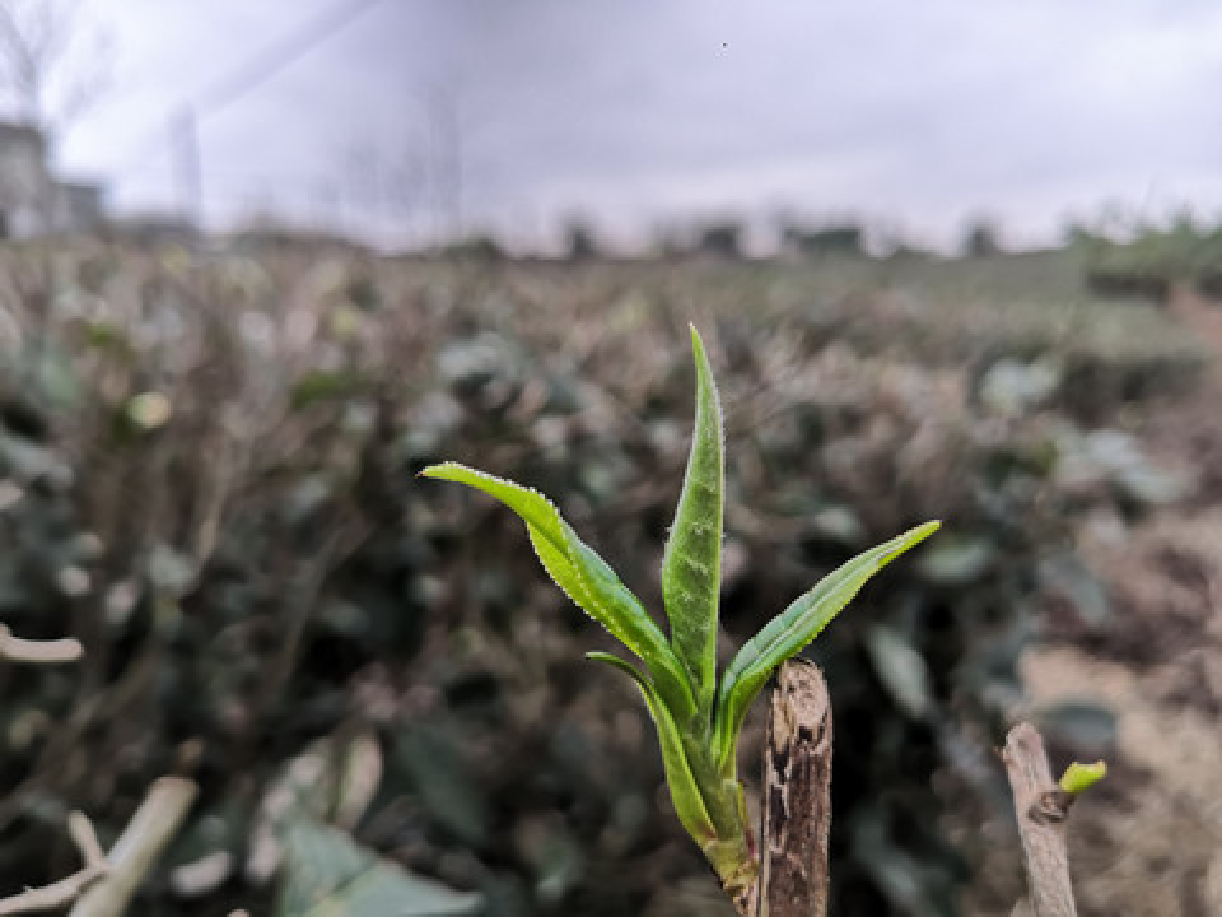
How far off is the green sprout @ x=691, y=630 from whoever took this picture, in mm? No need to be exact. Format: JSON
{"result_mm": 134}

Quick one: depth of the young leaf @ x=698, y=538, in mm? No need to be exact. Format: JSON
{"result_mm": 130}

What is the distance between the camera and the point at x=686, y=635, in mm? No need to be exact. Format: JSON
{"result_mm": 135}

